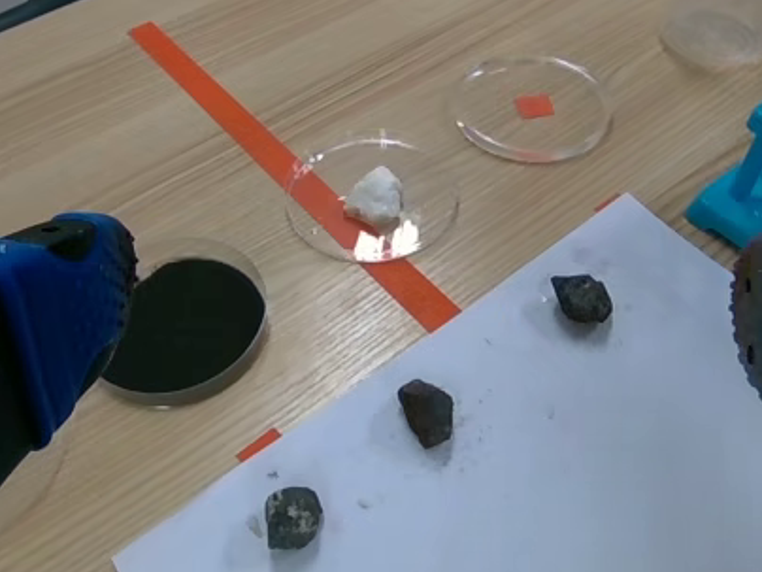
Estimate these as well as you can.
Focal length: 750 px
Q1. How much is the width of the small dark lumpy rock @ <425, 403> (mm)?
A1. 20

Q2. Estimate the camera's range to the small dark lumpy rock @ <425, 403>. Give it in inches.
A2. 11.7

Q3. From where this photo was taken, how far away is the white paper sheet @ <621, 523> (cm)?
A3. 28.0

